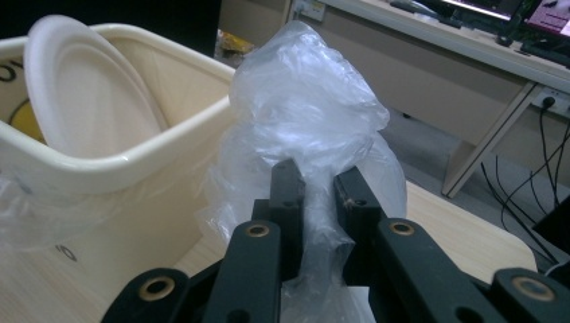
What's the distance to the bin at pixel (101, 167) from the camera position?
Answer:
13.8cm
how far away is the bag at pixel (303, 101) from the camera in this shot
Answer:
12.3cm
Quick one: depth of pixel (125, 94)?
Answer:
24.1cm
